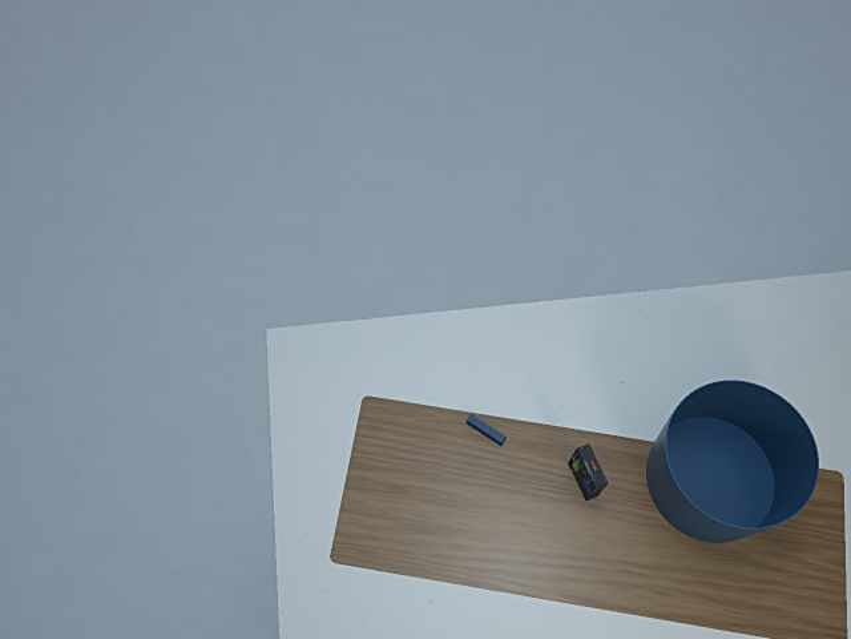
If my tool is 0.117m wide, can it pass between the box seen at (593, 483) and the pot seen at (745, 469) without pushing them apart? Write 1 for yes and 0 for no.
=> 0
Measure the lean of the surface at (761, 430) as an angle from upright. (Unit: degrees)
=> 4
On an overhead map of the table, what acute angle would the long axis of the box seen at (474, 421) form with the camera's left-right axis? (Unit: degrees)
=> 34
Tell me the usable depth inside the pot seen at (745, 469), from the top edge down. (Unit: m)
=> 0.116
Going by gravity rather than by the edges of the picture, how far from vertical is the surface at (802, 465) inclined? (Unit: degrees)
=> 3
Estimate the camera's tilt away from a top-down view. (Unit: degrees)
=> 24
